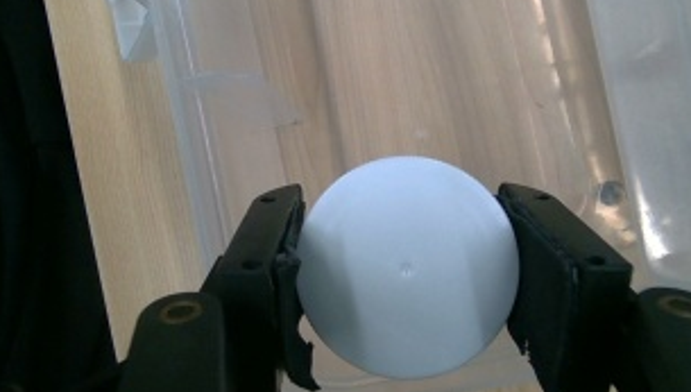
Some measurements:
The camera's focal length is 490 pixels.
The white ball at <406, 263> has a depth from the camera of 74mm.
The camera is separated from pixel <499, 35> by 228mm.
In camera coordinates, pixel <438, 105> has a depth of 231mm.
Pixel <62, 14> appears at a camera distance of 245mm.
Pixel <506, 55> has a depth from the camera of 228mm.
